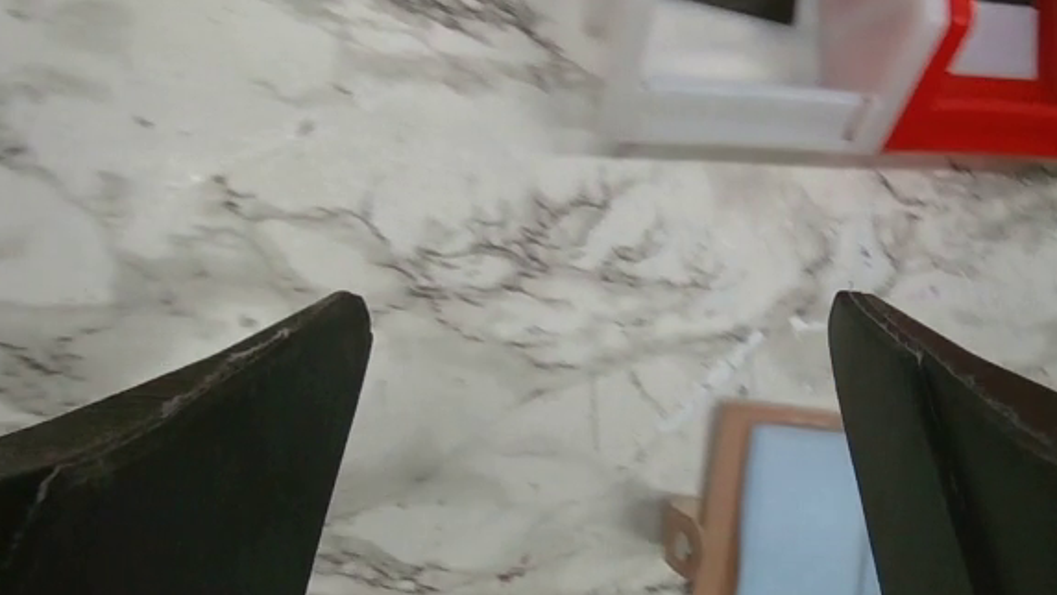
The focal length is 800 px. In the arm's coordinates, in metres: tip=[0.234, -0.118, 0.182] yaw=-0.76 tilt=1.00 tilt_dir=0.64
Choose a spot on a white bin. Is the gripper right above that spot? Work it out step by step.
White bin: pixel (728, 93)
Spot straight below the gripper: (505, 304)
Offset right in the image ≈ 0.076 m
Offset up in the image ≈ 0.077 m
Image right, in the arm's axes = (cos(yaw), sin(yaw)) = (cos(-0.76), sin(-0.76)) = (0.725, -0.689)
Image up, in the arm's axes = (-sin(yaw), cos(yaw)) = (0.689, 0.725)
Move = offset right × image right + offset up × image up = 0.076 × (0.725, -0.689) + 0.077 × (0.689, 0.725) = (0.108, 0.003) m
Goal = tip + move = (0.234, -0.118) + (0.108, 0.003) = (0.342, -0.115) m
Length of the move = √(0.108² + 0.003²) = 0.108 m
Lined up (within 0.02 m)? 0.108 ≥ 0.02, so no
